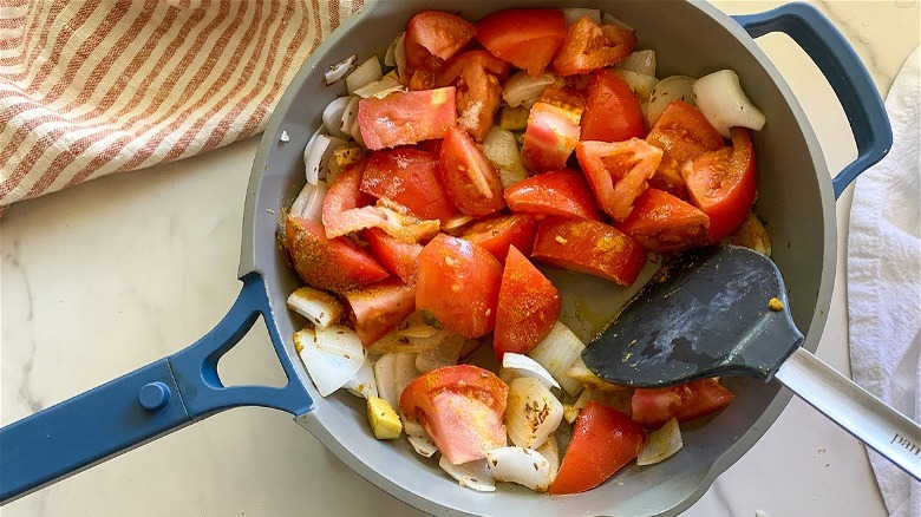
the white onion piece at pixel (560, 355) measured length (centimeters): 4
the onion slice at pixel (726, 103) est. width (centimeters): 2
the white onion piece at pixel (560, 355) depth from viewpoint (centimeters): 62
